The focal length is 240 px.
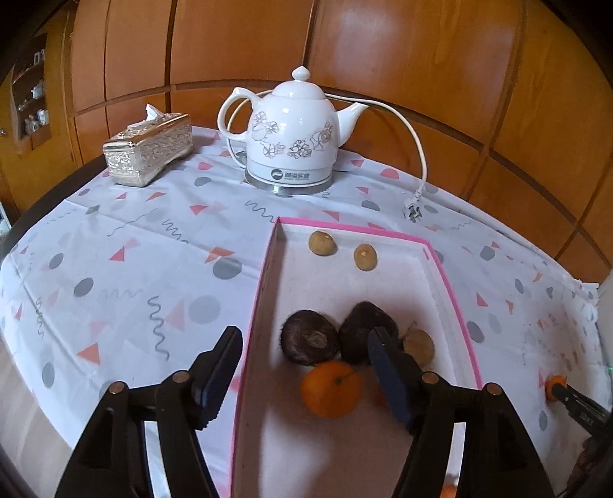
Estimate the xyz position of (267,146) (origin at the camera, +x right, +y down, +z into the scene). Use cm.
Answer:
(-5.2, -16.9, 30.0)

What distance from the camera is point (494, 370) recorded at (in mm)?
179

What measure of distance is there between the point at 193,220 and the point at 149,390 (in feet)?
0.824

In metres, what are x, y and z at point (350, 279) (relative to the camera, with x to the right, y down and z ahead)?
(0.048, 0.013, 0.239)

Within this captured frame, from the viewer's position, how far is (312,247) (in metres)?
0.251

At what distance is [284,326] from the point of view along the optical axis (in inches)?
6.77

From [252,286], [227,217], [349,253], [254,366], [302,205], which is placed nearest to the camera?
[254,366]

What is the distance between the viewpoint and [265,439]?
12.7 cm

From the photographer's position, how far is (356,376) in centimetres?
14.0

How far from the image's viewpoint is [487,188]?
1.217ft

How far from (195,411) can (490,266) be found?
0.428 metres

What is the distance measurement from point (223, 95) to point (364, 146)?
345 millimetres

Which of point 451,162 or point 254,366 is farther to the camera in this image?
point 451,162

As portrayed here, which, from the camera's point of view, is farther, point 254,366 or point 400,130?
point 400,130

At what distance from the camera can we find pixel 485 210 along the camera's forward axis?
1.318 feet

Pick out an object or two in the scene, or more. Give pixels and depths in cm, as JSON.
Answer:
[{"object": "pink-rimmed tray", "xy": [264, 276], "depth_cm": 20.4}, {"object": "silver tissue box", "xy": [148, 148], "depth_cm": 30.6}, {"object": "tan fruit", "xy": [420, 347], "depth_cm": 16.5}, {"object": "white teapot-shaped kettle", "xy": [293, 142], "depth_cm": 29.0}]

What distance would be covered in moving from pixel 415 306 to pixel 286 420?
0.168m

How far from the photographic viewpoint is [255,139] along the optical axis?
0.992 feet
